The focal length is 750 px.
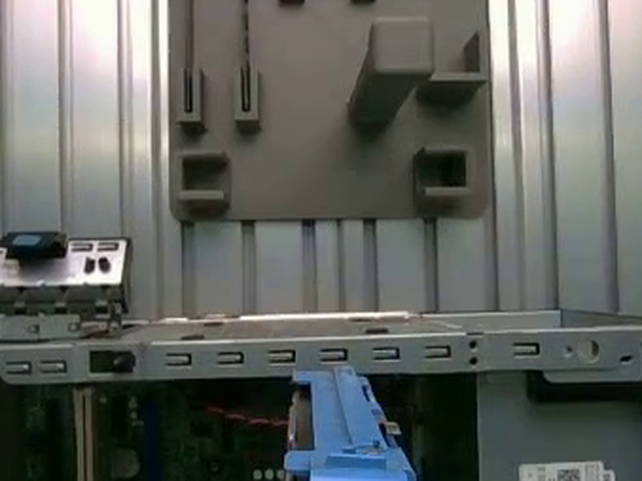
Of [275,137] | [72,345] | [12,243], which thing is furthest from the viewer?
[275,137]

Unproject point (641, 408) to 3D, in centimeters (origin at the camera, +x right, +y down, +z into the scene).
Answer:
(14.1, 7.4, 33.1)

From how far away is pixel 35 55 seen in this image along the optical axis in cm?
48.8

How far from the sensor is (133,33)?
19.33 inches

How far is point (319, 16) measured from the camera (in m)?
0.488

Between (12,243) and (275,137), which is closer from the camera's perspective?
(12,243)

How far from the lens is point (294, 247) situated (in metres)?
0.486

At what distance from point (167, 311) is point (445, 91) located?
22.5 cm

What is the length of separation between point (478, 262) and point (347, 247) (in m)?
0.085

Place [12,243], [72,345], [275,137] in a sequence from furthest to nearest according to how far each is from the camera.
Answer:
[275,137], [12,243], [72,345]

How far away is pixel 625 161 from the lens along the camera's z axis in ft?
1.629

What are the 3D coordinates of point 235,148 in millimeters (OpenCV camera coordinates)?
(-55, -59, 482)

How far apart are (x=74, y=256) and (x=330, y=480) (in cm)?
26.0

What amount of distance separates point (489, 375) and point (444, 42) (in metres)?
0.246

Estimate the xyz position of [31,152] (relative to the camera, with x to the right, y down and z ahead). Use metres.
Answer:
(-0.190, -0.058, 0.485)

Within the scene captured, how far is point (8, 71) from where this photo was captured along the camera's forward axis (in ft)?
1.597

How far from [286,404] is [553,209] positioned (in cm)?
21.4

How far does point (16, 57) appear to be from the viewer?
487mm

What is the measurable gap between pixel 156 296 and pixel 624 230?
1.009 ft

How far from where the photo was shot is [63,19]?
490 millimetres

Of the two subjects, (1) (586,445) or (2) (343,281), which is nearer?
(1) (586,445)

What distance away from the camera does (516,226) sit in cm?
49.4
